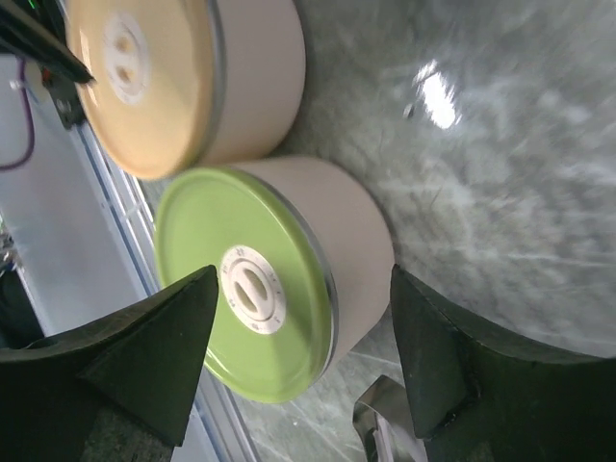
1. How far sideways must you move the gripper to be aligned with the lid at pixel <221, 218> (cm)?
Left by 3.6 centimetres
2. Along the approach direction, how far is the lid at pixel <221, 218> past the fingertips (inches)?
1.2 inches
